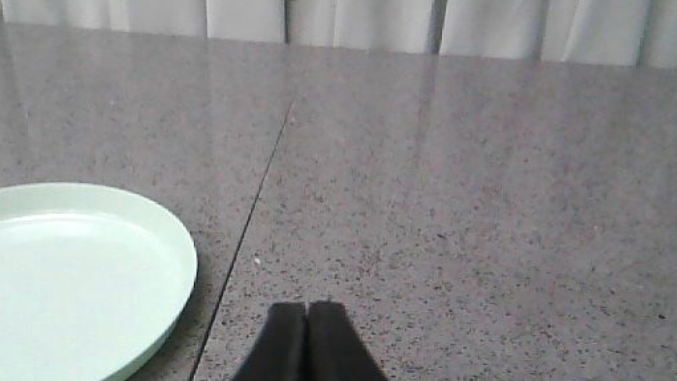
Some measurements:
**Question:** To grab the plate at 31,294, do I steer left or right?
**Answer:** Confirmed: left.

**Question:** How far ahead along the tool axis is the plate at 31,294 from the TCP?
**Answer:** About 21.1 cm along the axis.

